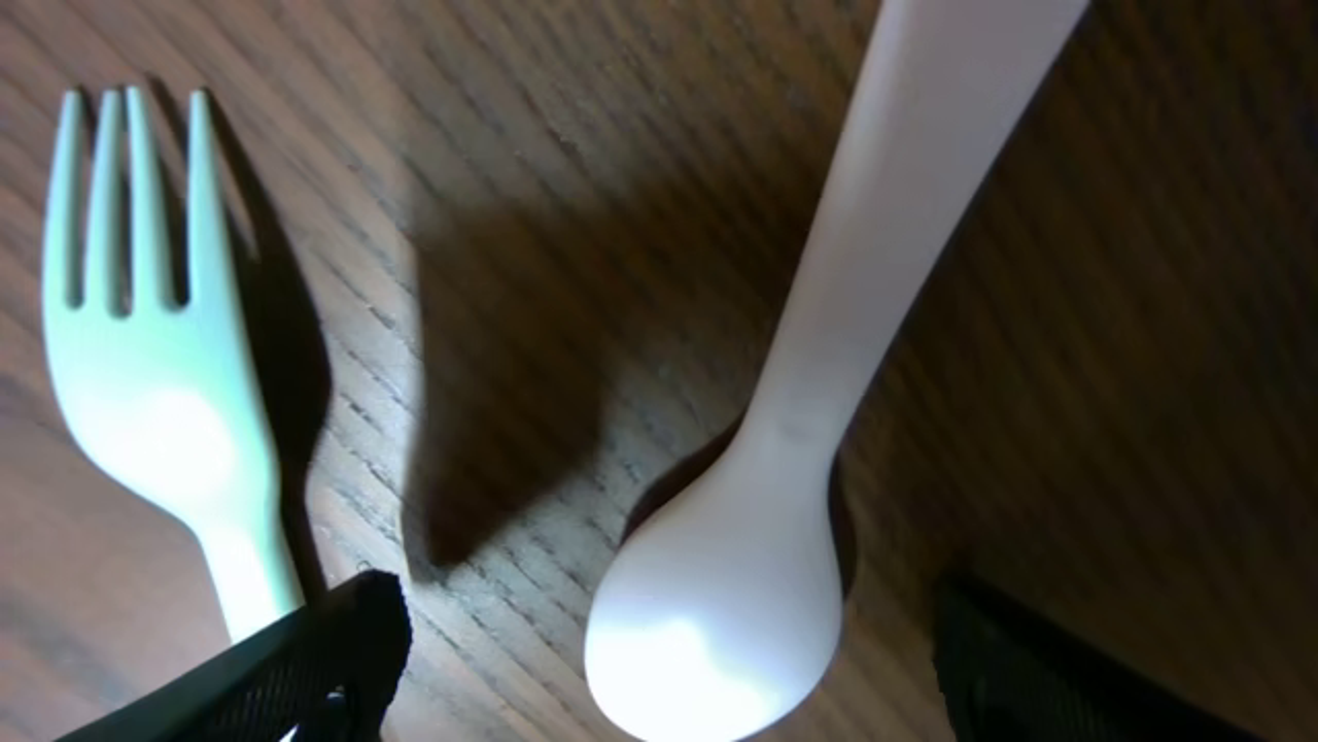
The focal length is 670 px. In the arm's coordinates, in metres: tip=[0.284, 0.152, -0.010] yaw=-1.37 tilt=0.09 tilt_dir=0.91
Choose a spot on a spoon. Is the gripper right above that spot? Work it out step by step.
Spoon: pixel (715, 611)
Spot straight below the gripper: (658, 608)
Offset right in the image ≈ 0.008 m
Offset up in the image ≈ 0.003 m
Image right, in the arm's axes = (cos(yaw), sin(yaw)) = (cos(-1.37), sin(-1.37)) = (0.199, -0.980)
Image up, in the arm's axes = (-sin(yaw), cos(yaw)) = (0.980, 0.199)
Move = offset right × image right + offset up × image up = 0.008 × (0.199, -0.980) + 0.003 × (0.980, 0.199) = (0.005, -0.007) m
New position = tip + move = (0.284, 0.152) + (0.005, -0.007) = (0.289, 0.145) m
Distance to move = √(0.005² + (-0.007)²) = 0.009 m
Lined up (within 0.02 m)? 0.009 < 0.02, so yes
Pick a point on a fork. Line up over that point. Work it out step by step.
Fork: pixel (149, 357)
Spot straight below the gripper: (658, 608)
Offset right in the image ≈ -0.059 m
Offset up in the image ≈ 0.039 m
Image right, in the arm's axes = (cos(yaw), sin(yaw)) = (cos(-1.37), sin(-1.37)) = (0.199, -0.980)
Image up, in the arm's axes = (-sin(yaw), cos(yaw)) = (0.980, 0.199)
Move = offset right × image right + offset up × image up = -0.059 × (0.199, -0.980) + 0.039 × (0.980, 0.199) = (0.026, 0.066) m
New position = tip + move = (0.284, 0.152) + (0.026, 0.066) = (0.310, 0.218) m
Distance to move = √(0.026² + 0.066²) = 0.071 m
Lined up before moving (within 0.02 m)? 0.071 ≥ 0.02, so no
